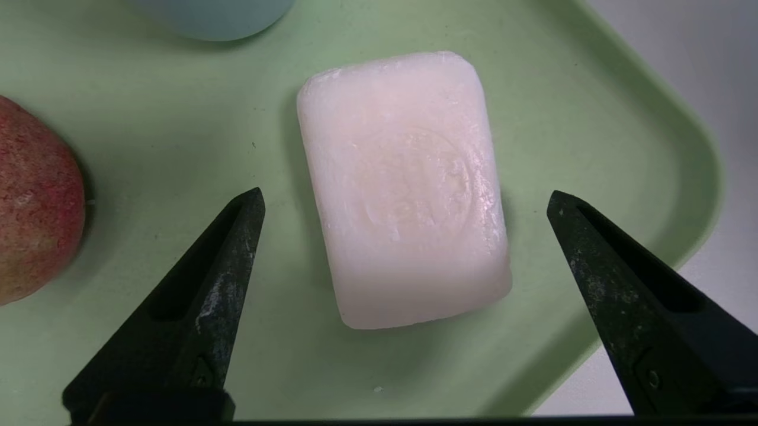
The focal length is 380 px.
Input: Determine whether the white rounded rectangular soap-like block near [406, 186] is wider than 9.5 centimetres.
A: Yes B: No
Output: B
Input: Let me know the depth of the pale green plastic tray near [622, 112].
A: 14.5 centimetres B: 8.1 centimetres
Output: A
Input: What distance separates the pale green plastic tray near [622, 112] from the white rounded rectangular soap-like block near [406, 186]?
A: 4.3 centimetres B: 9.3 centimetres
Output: B
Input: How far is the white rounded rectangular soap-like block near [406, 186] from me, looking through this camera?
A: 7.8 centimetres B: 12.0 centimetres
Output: B
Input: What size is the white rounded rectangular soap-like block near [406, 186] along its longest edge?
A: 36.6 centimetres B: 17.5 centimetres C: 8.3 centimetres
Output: C
